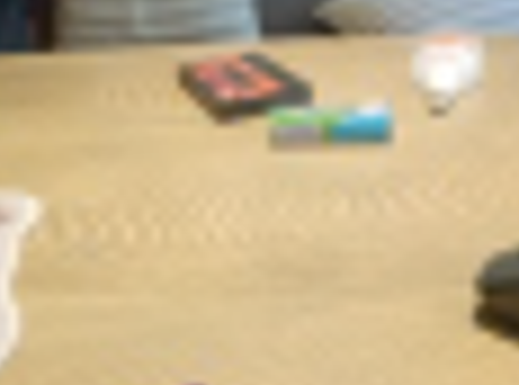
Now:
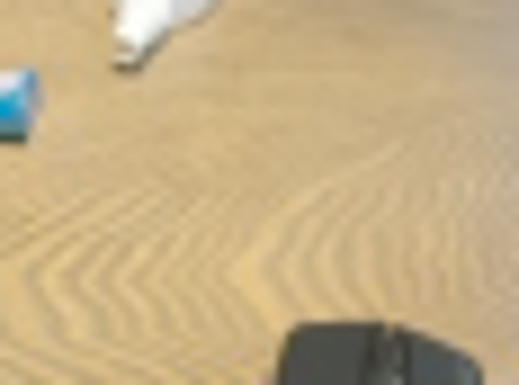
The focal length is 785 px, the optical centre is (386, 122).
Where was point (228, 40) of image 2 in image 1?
[496, 97]
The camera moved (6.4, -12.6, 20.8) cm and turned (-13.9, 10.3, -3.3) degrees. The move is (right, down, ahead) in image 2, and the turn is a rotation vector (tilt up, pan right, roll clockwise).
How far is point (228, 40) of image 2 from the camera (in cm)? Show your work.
In image 1: (496, 97)
Lens distortion: small
With the camera's turn undone = (496, 97) rotated by (13.9, -10.3, 3.3) degrees = (362, -96)
Disparity in y = -96 - 40 = -136 px
Pixels from centre = -96 - 122 = -218 px
Depth = (focal length * move down - pixels from centre * move ahead) / disparity = (785 * (-12.6) - (-218) * 20.8) / (-136) = (-9891 - (-4534.4)) / (-136) = -5356.6 / (-136) = 39.4 cm
